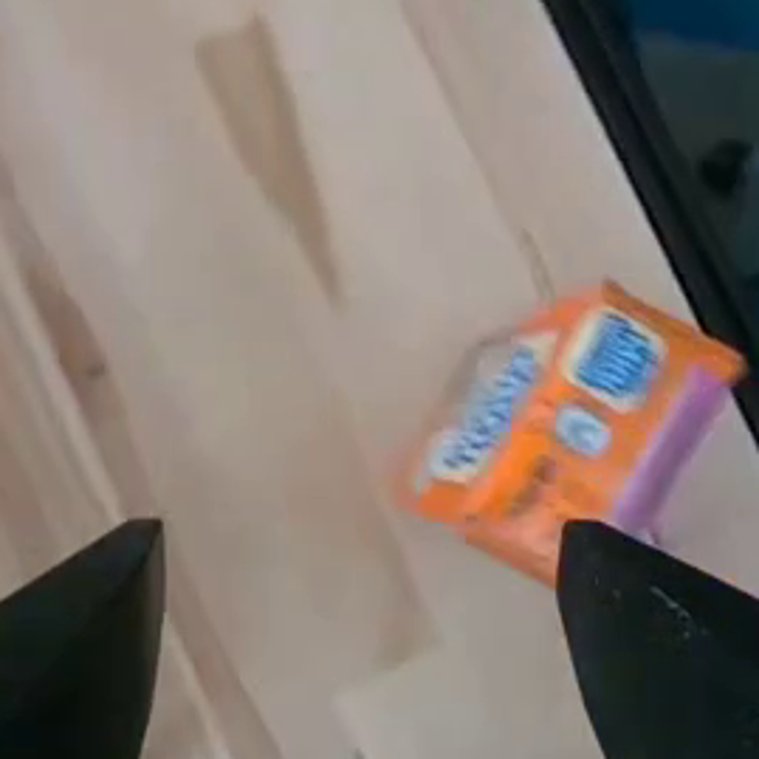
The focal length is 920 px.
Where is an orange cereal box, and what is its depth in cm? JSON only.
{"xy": [588, 393], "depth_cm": 22.3}
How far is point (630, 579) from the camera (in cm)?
8.8
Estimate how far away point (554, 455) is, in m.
0.222
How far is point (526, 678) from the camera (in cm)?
34.1
